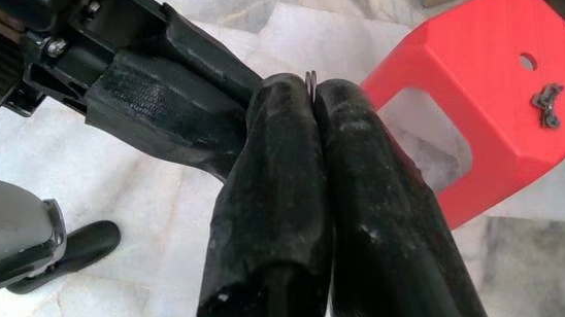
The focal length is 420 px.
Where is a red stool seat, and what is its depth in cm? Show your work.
Position in the image: (461, 58)
Endpoints: (448, 11), (547, 170)
Span in the image = √((547 − 448)² + (170 − 11)²) = 187 px
Physical span ≈ 26.7 cm
Distance = focal length × physical span ÷ span in the image = 420 × 26.7 ÷ 187 = 60.0 cm
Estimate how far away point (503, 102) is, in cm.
57.5
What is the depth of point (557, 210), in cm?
101.2
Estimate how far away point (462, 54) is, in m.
0.603
